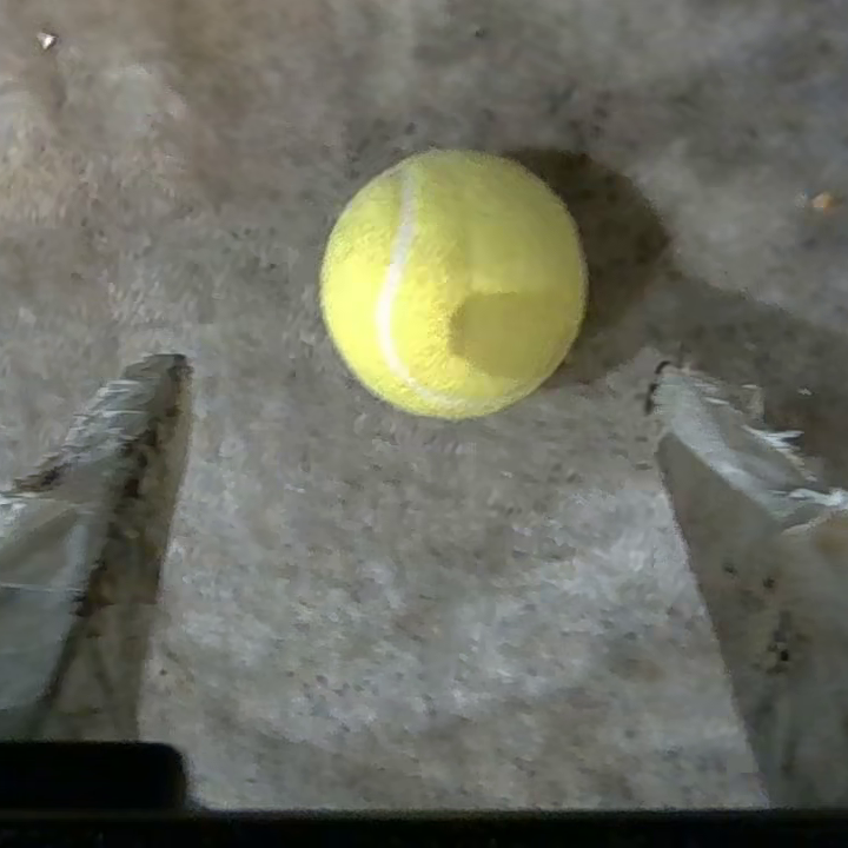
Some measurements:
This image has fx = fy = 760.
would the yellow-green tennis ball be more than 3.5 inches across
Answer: No
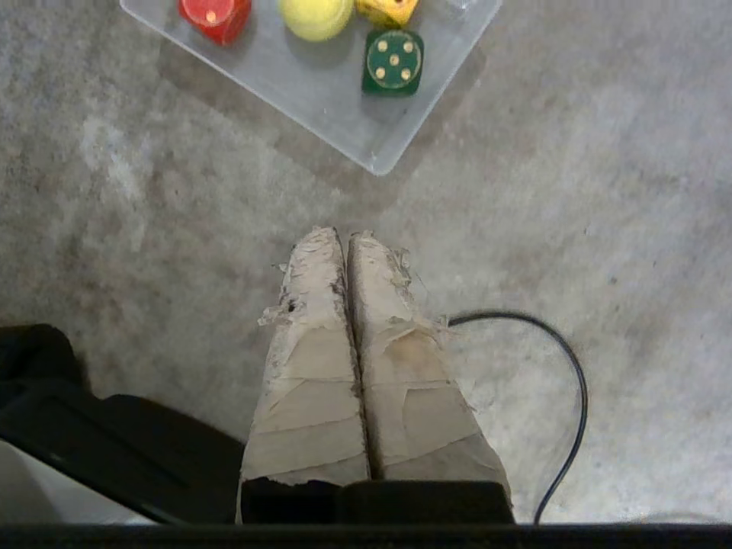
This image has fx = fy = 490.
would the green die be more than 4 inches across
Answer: No
